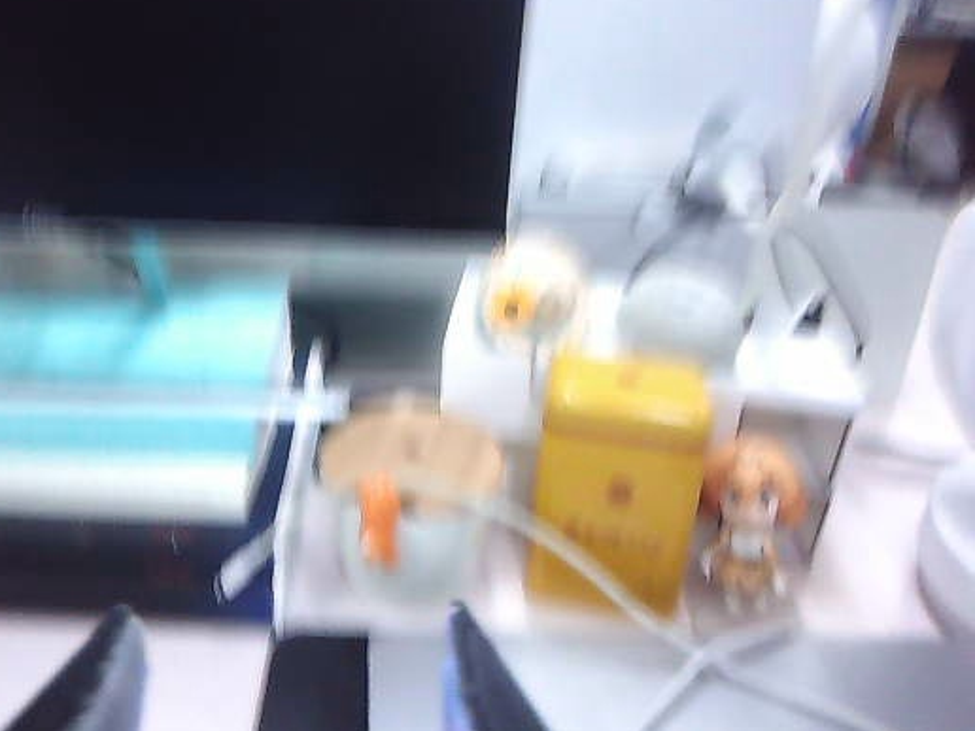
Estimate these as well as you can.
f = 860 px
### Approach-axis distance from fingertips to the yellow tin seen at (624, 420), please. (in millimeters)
284

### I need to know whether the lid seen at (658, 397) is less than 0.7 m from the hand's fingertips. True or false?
True.

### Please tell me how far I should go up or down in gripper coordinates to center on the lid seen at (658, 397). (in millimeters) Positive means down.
206

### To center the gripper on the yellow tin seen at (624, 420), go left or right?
right

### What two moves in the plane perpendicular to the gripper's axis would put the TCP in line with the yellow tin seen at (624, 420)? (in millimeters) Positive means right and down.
(129, 210)

